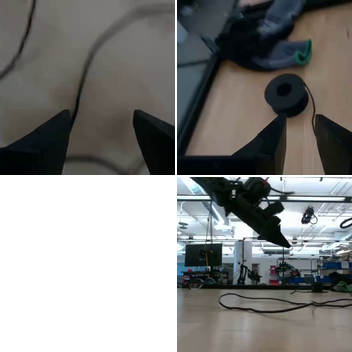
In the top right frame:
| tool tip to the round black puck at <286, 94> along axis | 155 mm |
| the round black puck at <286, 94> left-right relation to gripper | Left |
